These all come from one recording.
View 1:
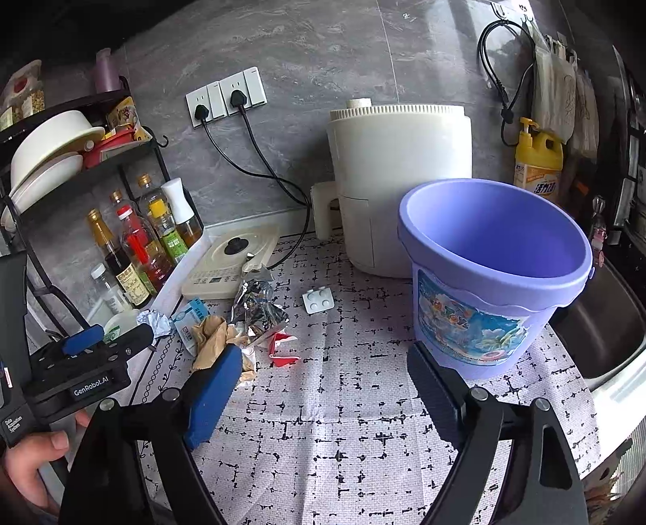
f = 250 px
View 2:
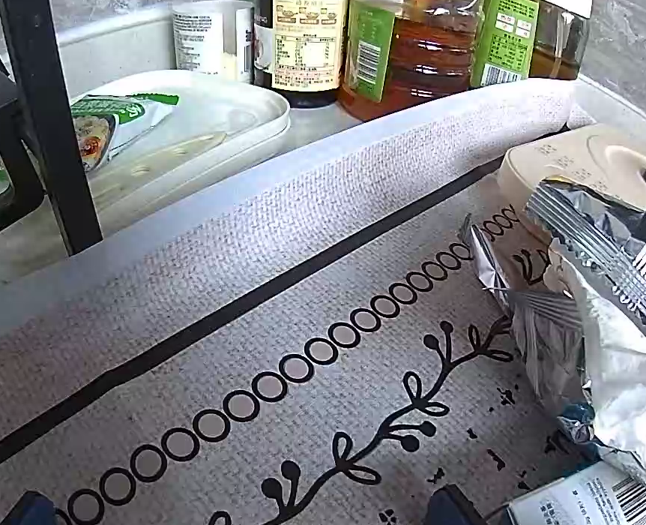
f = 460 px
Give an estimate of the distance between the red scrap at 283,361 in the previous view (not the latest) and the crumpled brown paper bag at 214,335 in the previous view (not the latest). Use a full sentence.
distance from the red scrap at 283,361 in the previous view (not the latest) to the crumpled brown paper bag at 214,335 in the previous view (not the latest) is roughly 9.2 centimeters

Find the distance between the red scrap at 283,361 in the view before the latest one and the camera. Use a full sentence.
The estimated depth of the red scrap at 283,361 in the view before the latest one from the camera is 29.4 centimeters.

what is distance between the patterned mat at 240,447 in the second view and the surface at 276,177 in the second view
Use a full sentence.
The patterned mat at 240,447 in the second view and the surface at 276,177 in the second view are 9.4 centimeters apart.

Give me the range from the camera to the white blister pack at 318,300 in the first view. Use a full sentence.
The white blister pack at 318,300 in the first view has a depth from the camera of 35.6 centimeters.

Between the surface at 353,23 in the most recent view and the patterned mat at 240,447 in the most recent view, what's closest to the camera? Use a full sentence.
Measured from the camera, the closer of the surface at 353,23 in the most recent view and the patterned mat at 240,447 in the most recent view is the patterned mat at 240,447 in the most recent view.

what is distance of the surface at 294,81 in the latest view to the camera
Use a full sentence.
The scene depth at the surface at 294,81 in the latest view is 28.2 centimeters.

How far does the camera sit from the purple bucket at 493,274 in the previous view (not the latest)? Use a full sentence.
The purple bucket at 493,274 in the previous view (not the latest) has a depth from the camera of 12.3 centimeters.

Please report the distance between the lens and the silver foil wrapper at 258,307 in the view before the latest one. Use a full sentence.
The silver foil wrapper at 258,307 in the view before the latest one has a depth from the camera of 32.8 centimeters.

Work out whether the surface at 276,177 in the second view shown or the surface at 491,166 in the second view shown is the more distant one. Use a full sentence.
Of the surface at 276,177 in the second view shown and the surface at 491,166 in the second view shown, the one with the larger depth is the surface at 491,166 in the second view shown.

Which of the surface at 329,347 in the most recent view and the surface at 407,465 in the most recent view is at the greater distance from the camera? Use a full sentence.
Between the surface at 329,347 in the most recent view and the surface at 407,465 in the most recent view, the object deeper in the scene is the surface at 329,347 in the most recent view.

